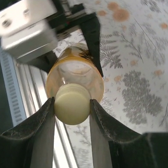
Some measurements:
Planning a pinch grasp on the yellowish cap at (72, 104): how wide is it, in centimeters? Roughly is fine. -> 3 cm
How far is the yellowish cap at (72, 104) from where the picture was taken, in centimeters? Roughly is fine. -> 13 cm
